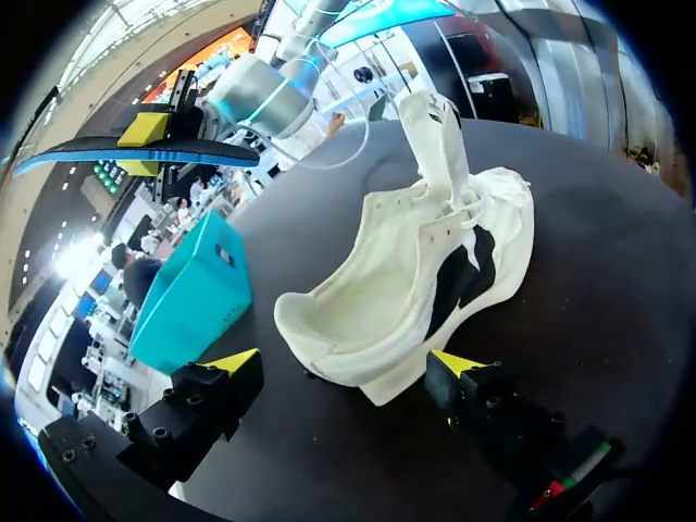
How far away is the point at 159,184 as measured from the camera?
0.157 metres

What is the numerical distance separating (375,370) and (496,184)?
0.186 meters

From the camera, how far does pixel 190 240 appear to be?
1.943 ft

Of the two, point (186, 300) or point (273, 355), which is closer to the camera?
point (273, 355)

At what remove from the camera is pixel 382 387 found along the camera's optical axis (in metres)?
0.170

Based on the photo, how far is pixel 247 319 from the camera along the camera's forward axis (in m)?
0.372

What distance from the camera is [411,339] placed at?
14.1 centimetres

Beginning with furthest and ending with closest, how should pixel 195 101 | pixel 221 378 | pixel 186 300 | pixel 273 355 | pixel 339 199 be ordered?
pixel 339 199 → pixel 186 300 → pixel 273 355 → pixel 195 101 → pixel 221 378

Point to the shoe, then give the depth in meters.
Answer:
(435, 262), 0.130 meters

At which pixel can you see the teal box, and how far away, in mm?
(197,295), 331 mm

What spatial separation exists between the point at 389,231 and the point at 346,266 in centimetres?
4.6

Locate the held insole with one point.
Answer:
(132, 152)

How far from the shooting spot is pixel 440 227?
13.2 centimetres

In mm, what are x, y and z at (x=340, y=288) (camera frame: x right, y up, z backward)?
(-4, -17, -179)

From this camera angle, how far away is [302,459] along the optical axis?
0.171 m

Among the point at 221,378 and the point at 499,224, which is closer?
the point at 221,378

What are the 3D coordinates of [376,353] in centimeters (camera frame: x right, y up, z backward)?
(1.9, -5.5, -13.5)

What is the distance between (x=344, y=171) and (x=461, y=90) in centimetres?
167.8

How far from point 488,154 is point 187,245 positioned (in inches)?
31.57

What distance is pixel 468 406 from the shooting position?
0.061m
